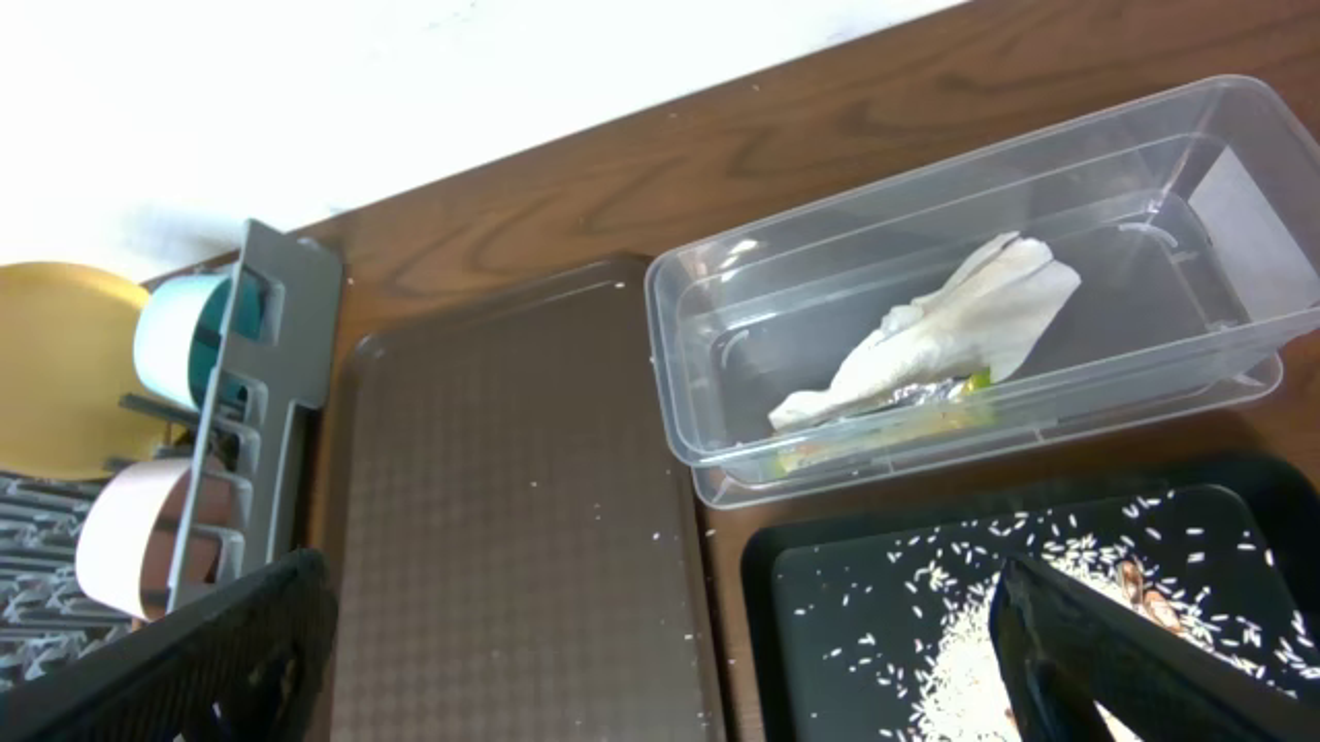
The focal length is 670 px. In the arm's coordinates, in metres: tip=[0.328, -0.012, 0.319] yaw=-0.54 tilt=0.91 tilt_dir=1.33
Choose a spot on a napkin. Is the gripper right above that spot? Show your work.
Napkin: pixel (931, 328)
Where the gripper would land: (860, 656)
Error right in the image ≈ 0.063 m
Error up in the image ≈ 0.175 m
Image right, in the arm's axes = (cos(yaw), sin(yaw)) = (cos(-0.54), sin(-0.54)) = (0.858, -0.514)
Image up, in the arm's axes = (-sin(yaw), cos(yaw)) = (0.514, 0.858)
Move = error right · image right + error up · image up = 0.063 · (0.858, -0.514) + 0.175 · (0.514, 0.858) = (0.144, 0.118) m
New position = tip + move = (0.328, -0.012) + (0.144, 0.118) = (0.472, 0.106) m
Length of the move = √(0.144² + 0.118²) = 0.186 m
Lined up (within 0.02 m)? 0.186 ≥ 0.02, so no
